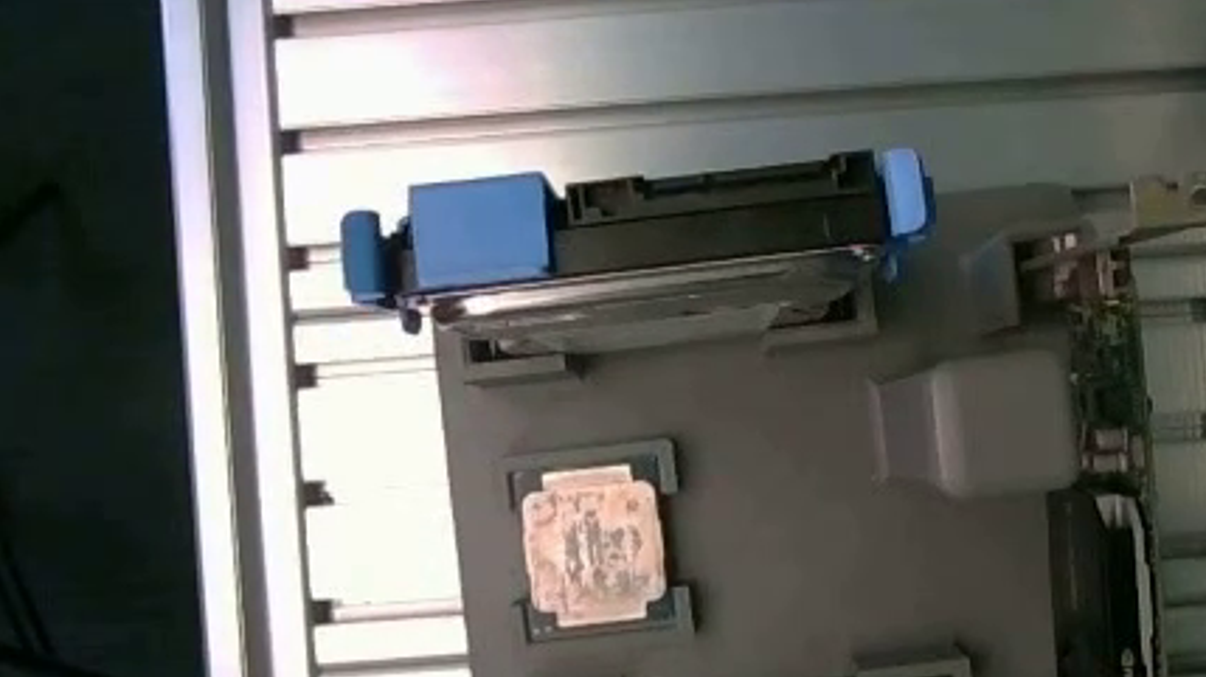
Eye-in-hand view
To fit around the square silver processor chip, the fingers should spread 43 mm.
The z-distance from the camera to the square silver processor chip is 349 mm.
